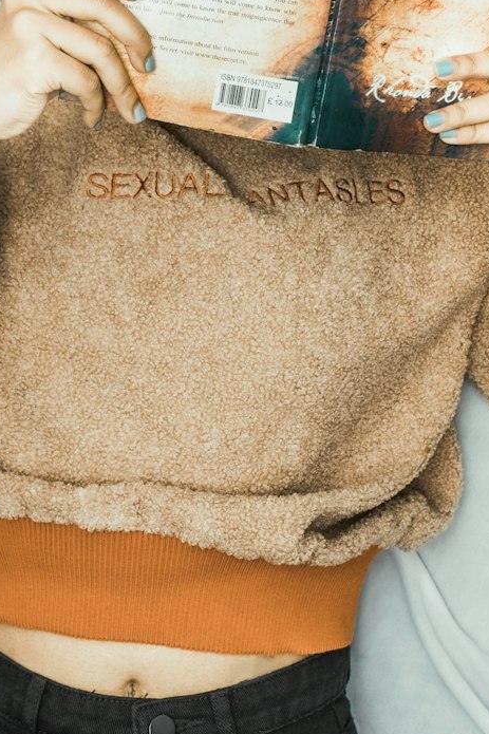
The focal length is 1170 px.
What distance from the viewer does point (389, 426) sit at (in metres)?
1.06

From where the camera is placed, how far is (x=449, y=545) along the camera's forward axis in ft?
3.98

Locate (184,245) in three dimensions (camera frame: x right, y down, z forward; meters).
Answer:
(-0.05, -0.10, 0.95)

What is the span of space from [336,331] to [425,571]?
1.16 ft

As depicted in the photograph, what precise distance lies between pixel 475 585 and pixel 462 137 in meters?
0.56

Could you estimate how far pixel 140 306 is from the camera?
95cm

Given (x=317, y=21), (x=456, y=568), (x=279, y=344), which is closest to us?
(x=317, y=21)

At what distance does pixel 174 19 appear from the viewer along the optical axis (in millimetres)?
747

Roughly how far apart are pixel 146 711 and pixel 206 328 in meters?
0.31

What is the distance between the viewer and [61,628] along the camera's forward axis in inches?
39.3

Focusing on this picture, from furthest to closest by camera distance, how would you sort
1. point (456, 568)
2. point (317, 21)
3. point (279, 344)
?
point (456, 568)
point (279, 344)
point (317, 21)

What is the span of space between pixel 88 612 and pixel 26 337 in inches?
9.1

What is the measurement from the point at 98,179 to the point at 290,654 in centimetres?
44

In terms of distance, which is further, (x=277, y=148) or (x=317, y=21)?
(x=277, y=148)

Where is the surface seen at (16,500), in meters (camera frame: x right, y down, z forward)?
(-0.19, 0.11, 0.98)

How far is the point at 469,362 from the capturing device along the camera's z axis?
111 centimetres

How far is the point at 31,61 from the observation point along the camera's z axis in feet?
2.50

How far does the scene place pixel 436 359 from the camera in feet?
3.46

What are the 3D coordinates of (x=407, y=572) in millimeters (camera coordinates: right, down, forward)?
(164, 205, 1215)

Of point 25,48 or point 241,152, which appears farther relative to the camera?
point 241,152

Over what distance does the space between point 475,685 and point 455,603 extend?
0.26ft

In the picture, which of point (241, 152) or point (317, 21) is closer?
point (317, 21)

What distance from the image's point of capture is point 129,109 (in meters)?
0.77
